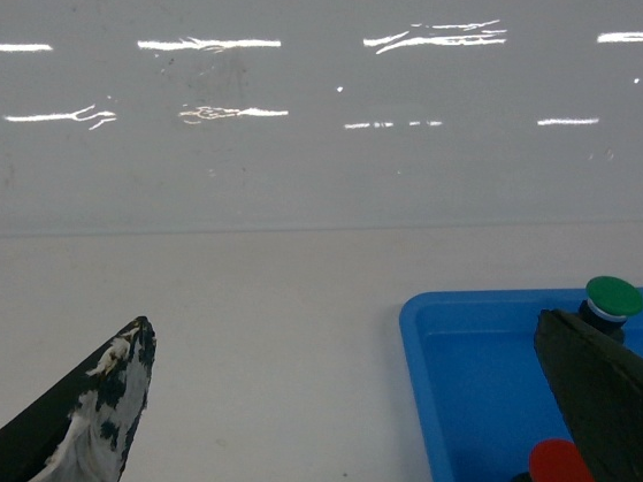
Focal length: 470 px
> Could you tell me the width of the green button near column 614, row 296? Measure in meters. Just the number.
0.040
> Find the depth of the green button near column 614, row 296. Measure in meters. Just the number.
0.350
